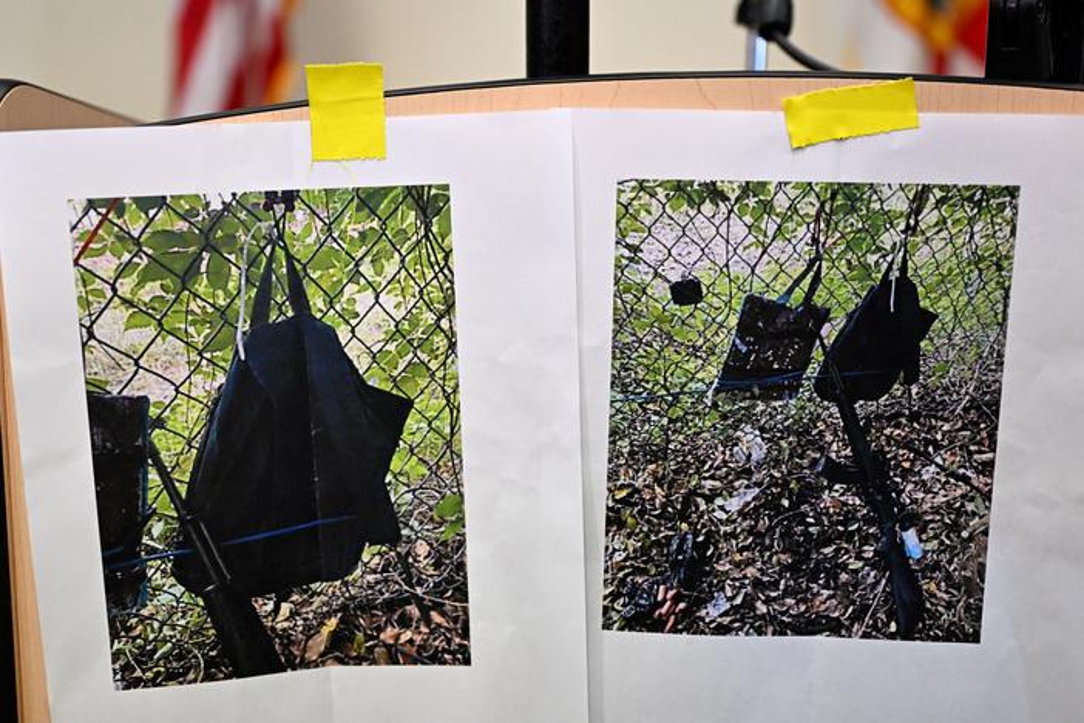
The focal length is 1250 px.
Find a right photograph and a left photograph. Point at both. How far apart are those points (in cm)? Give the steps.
Right photograph: at (806, 407), depth ~ 48.7 cm
Left photograph: at (274, 431), depth ~ 48.2 cm
Offset across the image ~ 20.8 cm
Depth offset = 48.7 - 48.2 = 0.5 cm
Distance = sqrt(offset across the image**2 + depth offset**2) = sqrt(20.8**2 + 0.5**2) = 20.8 cm
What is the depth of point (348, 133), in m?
0.47
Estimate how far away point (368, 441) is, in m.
0.49
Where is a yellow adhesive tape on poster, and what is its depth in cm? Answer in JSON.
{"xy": [851, 112], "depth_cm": 47.4}
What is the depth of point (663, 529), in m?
0.49
